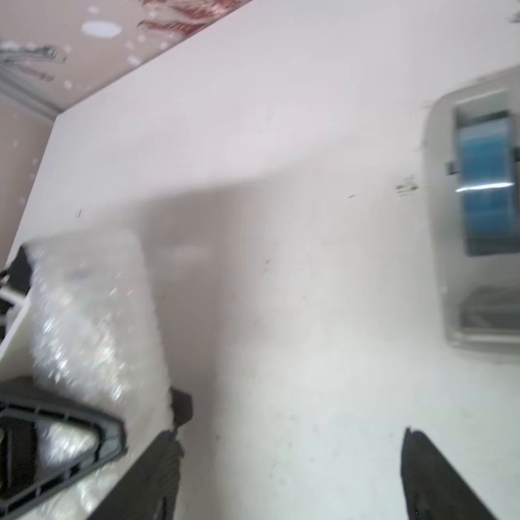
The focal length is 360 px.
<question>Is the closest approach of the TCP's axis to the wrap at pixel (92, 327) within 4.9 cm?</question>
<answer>no</answer>
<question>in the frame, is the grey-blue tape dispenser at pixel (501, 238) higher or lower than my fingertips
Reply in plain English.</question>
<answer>In the frame, the grey-blue tape dispenser at pixel (501, 238) appears higher than the fingertips.</answer>
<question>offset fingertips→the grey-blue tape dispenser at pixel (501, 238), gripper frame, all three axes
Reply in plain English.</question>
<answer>The fingertips will meet the grey-blue tape dispenser at pixel (501, 238) after a gripper-frame move of 9.0 cm right, 2.1 cm up and 7.8 cm forward.</answer>
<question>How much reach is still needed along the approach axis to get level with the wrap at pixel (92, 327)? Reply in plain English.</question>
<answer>Looking down the gripper's axis, the fingertips are behind the wrap at pixel (92, 327) by 9.5 cm.</answer>
